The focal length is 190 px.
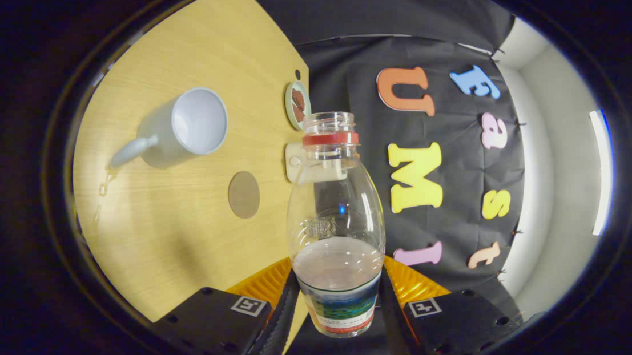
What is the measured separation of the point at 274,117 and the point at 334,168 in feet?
1.72

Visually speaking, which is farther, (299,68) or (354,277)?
(299,68)

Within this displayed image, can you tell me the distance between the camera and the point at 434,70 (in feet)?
2.50

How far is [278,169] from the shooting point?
537 mm

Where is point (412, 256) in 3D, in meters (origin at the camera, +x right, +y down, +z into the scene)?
(0.500, 0.481, 0.811)

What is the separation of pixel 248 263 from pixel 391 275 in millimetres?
346

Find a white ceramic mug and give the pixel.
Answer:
(181,126)

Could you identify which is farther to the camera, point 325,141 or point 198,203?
point 198,203

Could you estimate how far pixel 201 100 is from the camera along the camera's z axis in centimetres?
16.4

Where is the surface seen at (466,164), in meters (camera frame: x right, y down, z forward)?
(0.799, -0.096, 0.764)

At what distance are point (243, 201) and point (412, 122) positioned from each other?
84.4 centimetres

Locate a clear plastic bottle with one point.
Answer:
(336, 225)

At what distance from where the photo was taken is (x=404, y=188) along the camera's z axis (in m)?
0.82

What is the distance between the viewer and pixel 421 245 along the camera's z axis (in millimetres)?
805

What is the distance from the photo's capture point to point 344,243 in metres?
0.09

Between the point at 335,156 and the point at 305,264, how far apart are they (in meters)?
0.07

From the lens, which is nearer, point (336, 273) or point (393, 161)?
point (336, 273)

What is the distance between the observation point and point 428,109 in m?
0.79

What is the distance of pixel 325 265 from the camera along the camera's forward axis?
95 millimetres

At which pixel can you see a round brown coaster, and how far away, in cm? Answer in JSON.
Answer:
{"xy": [244, 194], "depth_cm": 38.6}
